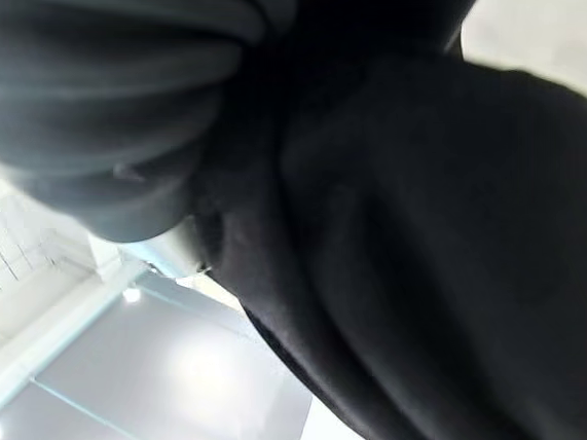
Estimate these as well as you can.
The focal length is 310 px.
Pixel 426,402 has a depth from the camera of 6.0 cm.
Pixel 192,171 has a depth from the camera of 7.1 cm.
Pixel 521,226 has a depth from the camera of 5.5 cm.
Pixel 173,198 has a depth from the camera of 7.2 cm.
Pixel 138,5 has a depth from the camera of 4.5 cm.
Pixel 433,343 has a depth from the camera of 6.1 cm.
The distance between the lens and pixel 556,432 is 5.4 cm.
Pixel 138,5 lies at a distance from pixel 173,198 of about 3.8 cm.
